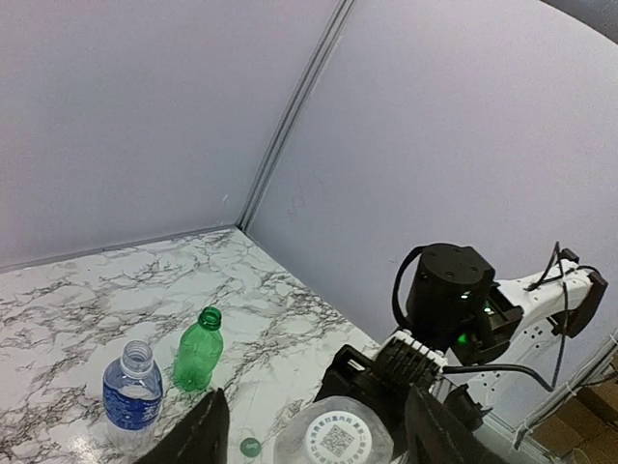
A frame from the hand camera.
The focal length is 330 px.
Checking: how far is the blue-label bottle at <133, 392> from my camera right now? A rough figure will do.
The blue-label bottle at <133, 392> is at a depth of 25 cm.
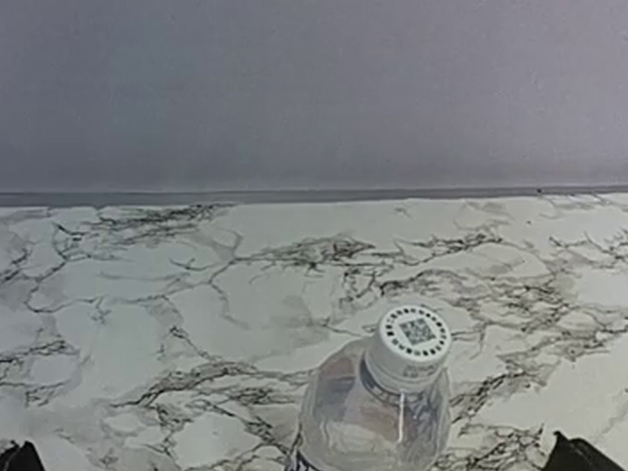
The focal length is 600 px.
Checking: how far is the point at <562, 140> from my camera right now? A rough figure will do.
The point at <562, 140> is at a depth of 66 cm.
